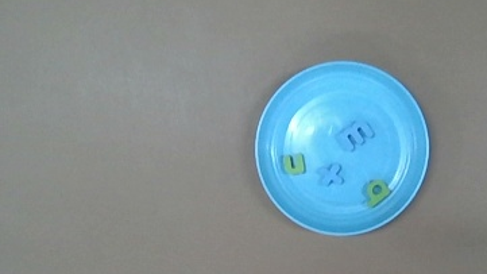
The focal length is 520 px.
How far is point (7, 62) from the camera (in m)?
0.63
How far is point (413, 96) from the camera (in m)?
0.62
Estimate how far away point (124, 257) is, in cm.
65.3
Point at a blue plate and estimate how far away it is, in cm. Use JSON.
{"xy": [331, 219], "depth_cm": 62.2}
